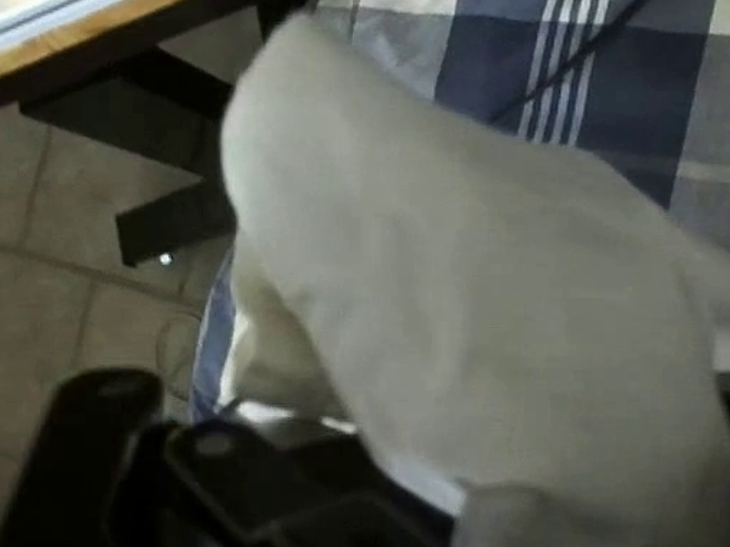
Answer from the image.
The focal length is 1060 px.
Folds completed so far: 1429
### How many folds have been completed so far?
1429 folds

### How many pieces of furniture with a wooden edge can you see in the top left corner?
There is one piece of furniture with a wooden edge there.

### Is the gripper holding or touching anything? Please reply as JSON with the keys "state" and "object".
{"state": "close to or touching, hard to tell which", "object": "large pale grey fabric item"}

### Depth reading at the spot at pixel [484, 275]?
Somewhere near 128 millimetres.

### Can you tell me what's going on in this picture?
A black gripper is beside a large pale grey fabric item lying over blue plaid fabric, with a tiled floor and part of a wood-edged piece of furniture nearby.

